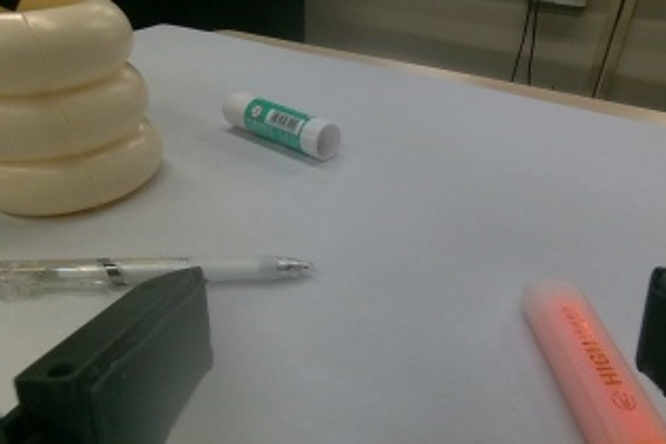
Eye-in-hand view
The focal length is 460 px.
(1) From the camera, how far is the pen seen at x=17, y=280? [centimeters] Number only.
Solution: 19.9
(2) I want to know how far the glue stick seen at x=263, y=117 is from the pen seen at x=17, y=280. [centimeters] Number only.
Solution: 17.5
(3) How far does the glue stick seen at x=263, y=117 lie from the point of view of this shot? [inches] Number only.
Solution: 12.4
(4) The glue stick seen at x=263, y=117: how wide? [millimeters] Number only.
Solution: 23
